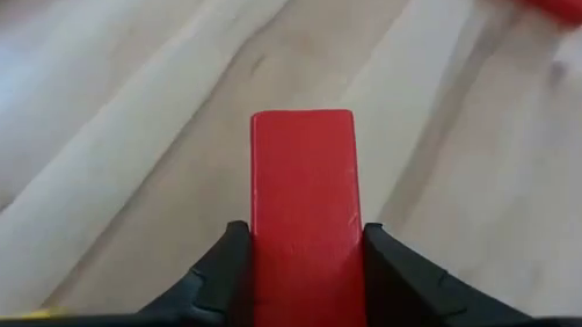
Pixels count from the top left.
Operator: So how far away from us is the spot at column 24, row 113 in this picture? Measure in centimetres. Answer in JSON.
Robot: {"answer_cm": 16.4}
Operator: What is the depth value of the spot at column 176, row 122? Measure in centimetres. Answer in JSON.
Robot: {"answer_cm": 17.4}
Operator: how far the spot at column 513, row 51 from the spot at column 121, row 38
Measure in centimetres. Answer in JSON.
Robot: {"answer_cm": 21.5}
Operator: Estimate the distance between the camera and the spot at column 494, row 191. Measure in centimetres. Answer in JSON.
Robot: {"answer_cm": 18.7}
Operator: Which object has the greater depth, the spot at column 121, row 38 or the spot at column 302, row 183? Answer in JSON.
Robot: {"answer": "spot at column 121, row 38"}
